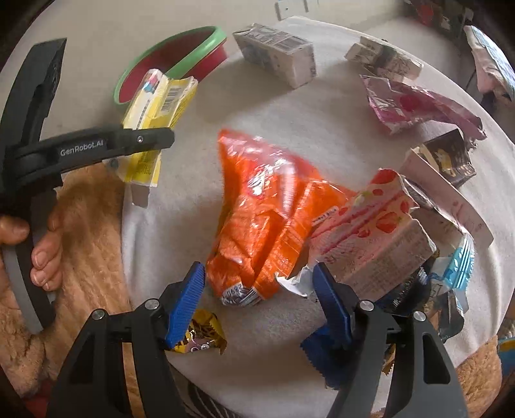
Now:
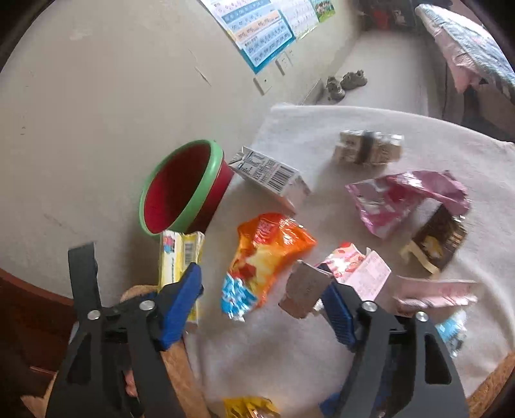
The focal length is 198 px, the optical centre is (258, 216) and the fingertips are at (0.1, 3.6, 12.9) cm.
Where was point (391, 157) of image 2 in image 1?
[409, 72]
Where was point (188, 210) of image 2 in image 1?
[177, 68]
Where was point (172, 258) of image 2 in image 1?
[148, 99]
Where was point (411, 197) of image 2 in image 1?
[424, 110]
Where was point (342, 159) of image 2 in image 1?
[357, 58]
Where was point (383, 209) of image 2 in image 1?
[393, 110]
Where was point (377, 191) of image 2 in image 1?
[390, 90]
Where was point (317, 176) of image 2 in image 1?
[326, 67]
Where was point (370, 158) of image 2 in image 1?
[388, 65]
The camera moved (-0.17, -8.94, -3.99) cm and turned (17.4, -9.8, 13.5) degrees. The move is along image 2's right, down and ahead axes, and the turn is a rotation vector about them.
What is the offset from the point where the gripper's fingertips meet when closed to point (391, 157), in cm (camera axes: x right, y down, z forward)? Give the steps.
In image 1: (409, 72)
Lens distortion: too large to triangulate
Depth ≈ 18.7 cm
Right of the camera ≈ 15.7 cm
Down from the camera ≈ -7.0 cm
Offset = (right, down, depth) - fingertips = (15.7, -7.0, 18.7) - (0.1, 3.6, 12.9) = (15.6, -10.6, 5.8) cm
If I closed now, would that point be between the fingertips? no
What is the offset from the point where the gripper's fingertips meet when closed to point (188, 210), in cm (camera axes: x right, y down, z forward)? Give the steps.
In image 1: (177, 68)
Lens distortion: too large to triangulate
Depth ≈ 30.8 cm
Right of the camera ≈ -11.4 cm
Down from the camera ≈ -1.0 cm
Offset = (right, down, depth) - fingertips = (-11.4, -1.0, 30.8) - (0.1, 3.6, 12.9) = (-11.5, -4.6, 17.9) cm
If I closed now, would that point be between the fingertips? no
